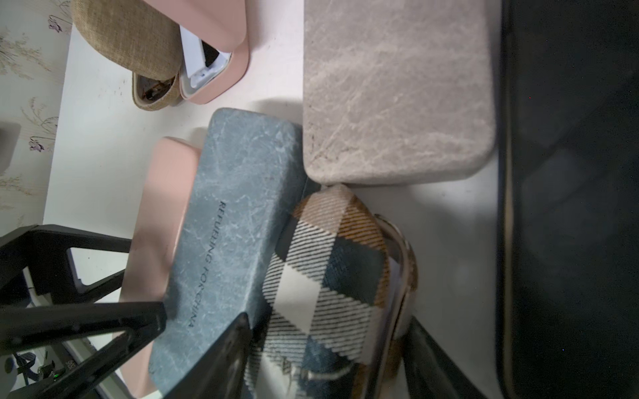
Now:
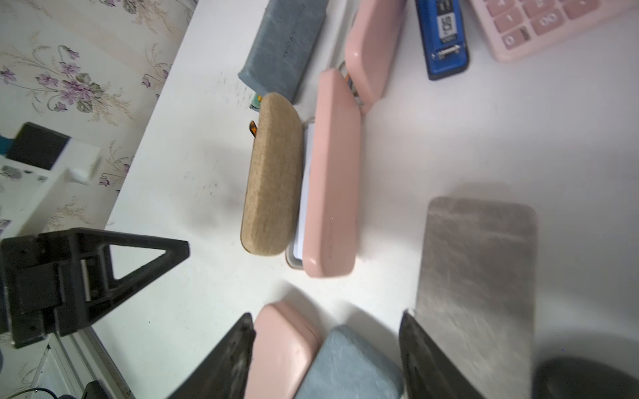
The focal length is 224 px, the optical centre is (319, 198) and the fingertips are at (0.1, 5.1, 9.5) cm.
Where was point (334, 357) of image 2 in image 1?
[216, 141]
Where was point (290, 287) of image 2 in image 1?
[197, 130]
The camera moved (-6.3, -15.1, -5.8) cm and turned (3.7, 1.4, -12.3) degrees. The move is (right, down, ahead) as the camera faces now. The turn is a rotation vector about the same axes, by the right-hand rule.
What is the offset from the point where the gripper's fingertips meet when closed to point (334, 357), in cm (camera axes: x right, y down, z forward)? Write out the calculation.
Match in image 1: (216, 141)
Lens distortion: small
Without the rotation = (216, 141) rotated by (-3.7, -1.4, 12.3) degrees = (224, 135)
Parallax in y = 135 - 357 = -222 px
Pixels from centre = 135 - 198 = -63 px
Depth = (focal length * move down - pixels from centre * move ahead) / parallax = (224 * (-15.1) - (-63) * (-5.8)) / (-222) = (-3382.4 - 365.4) / (-222) = -3747.8 / (-222) = 16.9 cm
Right of the camera ≈ 1.2 cm
Down from the camera ≈ 11.3 cm
Offset = (right, down, depth) - fingertips = (1.2, 11.3, 16.9) - (0.1, 5.1, 9.5) = (1.1, 6.2, 7.4) cm
Is that point where the fingertips would close? no
